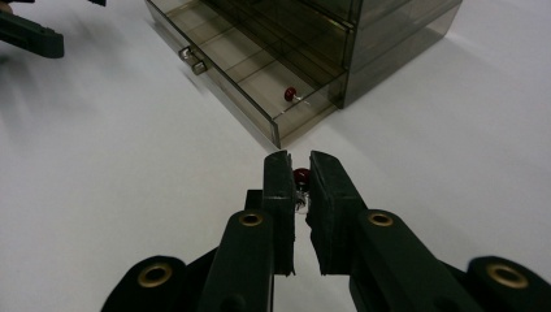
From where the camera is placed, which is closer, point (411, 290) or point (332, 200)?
point (411, 290)

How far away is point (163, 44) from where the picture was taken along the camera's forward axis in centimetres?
29.3

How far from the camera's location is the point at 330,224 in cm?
7.4

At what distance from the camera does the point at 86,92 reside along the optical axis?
26.3 cm

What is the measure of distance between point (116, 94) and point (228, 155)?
13.4 cm

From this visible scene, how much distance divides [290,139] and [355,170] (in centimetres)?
5.2

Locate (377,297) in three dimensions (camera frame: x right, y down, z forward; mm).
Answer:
(23, 31, 63)

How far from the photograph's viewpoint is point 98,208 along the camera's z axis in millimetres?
197

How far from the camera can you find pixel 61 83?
0.274 m

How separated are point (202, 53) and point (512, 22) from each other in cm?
28.6

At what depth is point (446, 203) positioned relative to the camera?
0.176 metres

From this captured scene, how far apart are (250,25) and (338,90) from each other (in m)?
0.125

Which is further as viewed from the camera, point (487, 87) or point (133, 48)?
point (133, 48)

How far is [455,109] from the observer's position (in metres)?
0.214

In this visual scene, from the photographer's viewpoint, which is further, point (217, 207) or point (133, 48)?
point (133, 48)

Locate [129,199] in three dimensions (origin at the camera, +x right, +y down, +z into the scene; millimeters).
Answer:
(-103, 31, 198)

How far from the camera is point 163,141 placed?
0.224 meters
